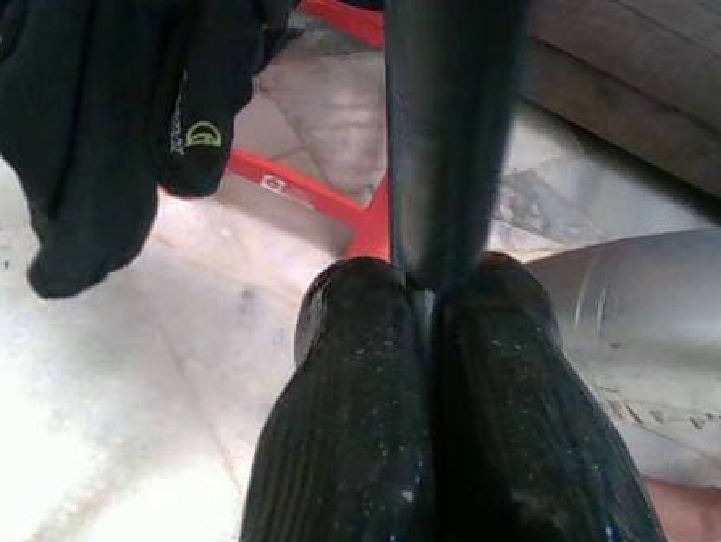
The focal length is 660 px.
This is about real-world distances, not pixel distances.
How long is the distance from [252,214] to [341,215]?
14.7 cm

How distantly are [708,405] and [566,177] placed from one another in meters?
0.89

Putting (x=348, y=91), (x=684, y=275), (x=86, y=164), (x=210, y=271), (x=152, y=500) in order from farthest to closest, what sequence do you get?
(x=348, y=91) → (x=210, y=271) → (x=152, y=500) → (x=86, y=164) → (x=684, y=275)

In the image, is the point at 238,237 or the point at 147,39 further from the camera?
the point at 238,237

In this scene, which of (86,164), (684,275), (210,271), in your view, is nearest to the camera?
(684,275)

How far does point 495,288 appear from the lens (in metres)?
0.08

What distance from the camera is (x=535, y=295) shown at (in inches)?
3.01

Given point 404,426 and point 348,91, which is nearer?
point 404,426

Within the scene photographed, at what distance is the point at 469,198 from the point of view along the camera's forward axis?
0.235 feet

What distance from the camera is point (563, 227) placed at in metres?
1.09

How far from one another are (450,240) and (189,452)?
75.7cm

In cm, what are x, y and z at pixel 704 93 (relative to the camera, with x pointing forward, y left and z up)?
(90.6, -49.0, 25.4)

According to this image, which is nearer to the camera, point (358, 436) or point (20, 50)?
point (358, 436)

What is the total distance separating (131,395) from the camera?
2.526 feet

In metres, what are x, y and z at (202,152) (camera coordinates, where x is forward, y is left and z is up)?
(0.381, 0.093, 0.070)

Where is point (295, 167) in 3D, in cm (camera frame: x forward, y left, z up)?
(98.3, 9.9, 15.8)

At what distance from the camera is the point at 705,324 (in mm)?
300

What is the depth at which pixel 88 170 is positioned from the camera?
37.4 cm

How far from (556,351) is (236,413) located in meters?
0.78

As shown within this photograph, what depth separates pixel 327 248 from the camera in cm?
94.3

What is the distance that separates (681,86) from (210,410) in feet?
2.58

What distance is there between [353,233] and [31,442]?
1.618 ft

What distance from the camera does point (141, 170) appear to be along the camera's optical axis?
391mm
